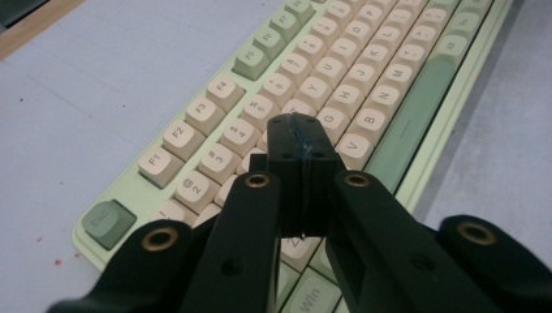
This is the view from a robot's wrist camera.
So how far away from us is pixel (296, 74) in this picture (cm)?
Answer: approximately 16.9 cm
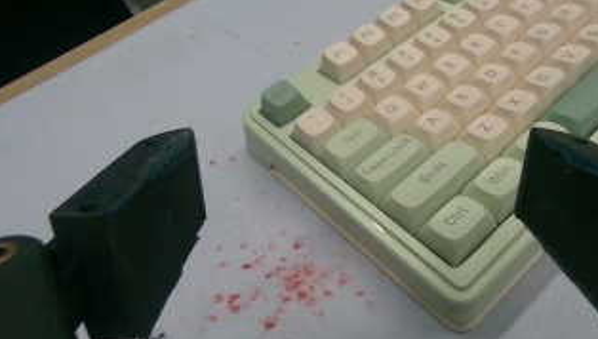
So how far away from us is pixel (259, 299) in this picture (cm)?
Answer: approximately 17.0 cm
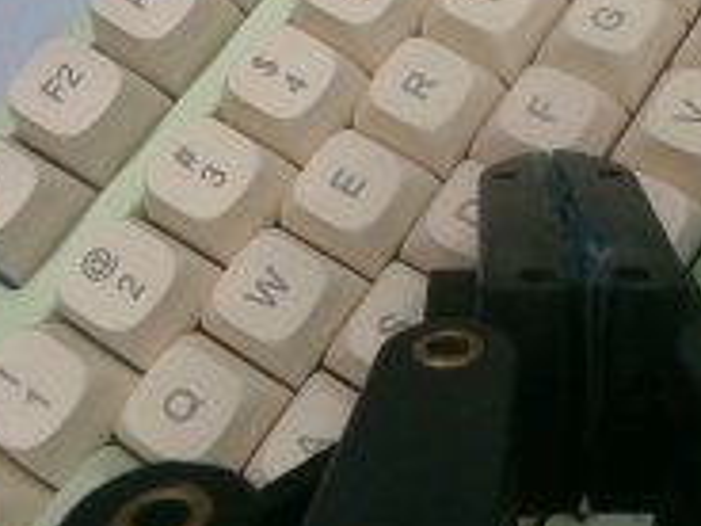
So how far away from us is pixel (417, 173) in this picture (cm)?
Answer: approximately 12.0 cm
